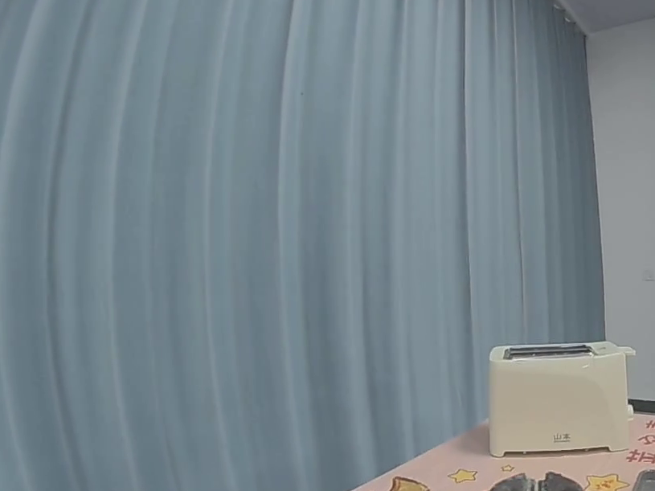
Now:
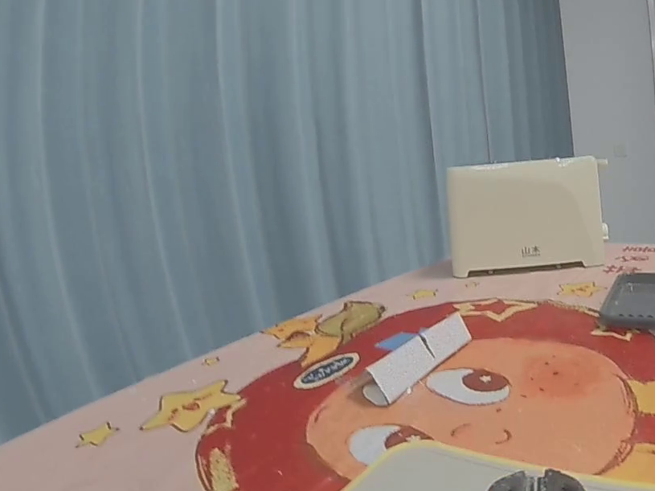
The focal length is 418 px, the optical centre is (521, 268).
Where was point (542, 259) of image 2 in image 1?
[572, 444]
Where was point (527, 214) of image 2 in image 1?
[560, 405]
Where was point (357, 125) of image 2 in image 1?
[401, 265]
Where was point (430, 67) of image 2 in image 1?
[470, 206]
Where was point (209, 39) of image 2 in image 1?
[270, 186]
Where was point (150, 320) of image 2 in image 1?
[198, 445]
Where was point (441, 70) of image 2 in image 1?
[481, 207]
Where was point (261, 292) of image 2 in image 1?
[302, 427]
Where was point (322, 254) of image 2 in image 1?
[361, 388]
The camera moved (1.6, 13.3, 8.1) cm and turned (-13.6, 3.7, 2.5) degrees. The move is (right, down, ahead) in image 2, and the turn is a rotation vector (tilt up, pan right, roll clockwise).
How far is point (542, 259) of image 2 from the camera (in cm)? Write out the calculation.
Same point in image 1: (572, 444)
Lens distortion: too large to triangulate
Depth ≈ 60.4 cm
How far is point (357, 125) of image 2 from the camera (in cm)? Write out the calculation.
Same point in image 1: (401, 265)
Lens distortion: too large to triangulate
Depth ≈ 116.7 cm
